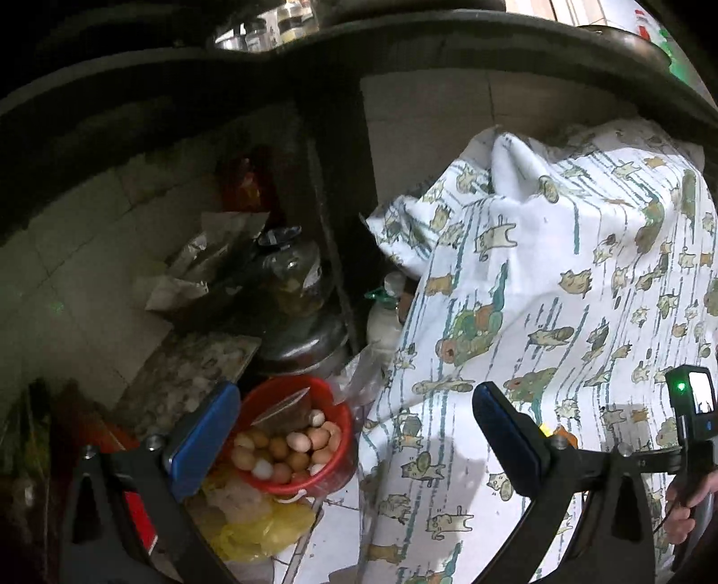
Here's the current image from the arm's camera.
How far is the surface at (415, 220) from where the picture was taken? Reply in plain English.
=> Estimated at 13.5 inches.
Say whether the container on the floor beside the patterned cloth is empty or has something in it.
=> The container has a pile of eggs in it.
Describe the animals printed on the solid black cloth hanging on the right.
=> The cloth on the right is not solid black; it is white, with cartoon animals and green vertical streaks printed on it.
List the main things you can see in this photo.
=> In view are a red bucket of brown and white eggs, a white cloth with an animal print, yellow and clear plastic bags, a glass jar, metal cookware, tiled walls, a dark countertop, and a hand at the right edge near a black device.
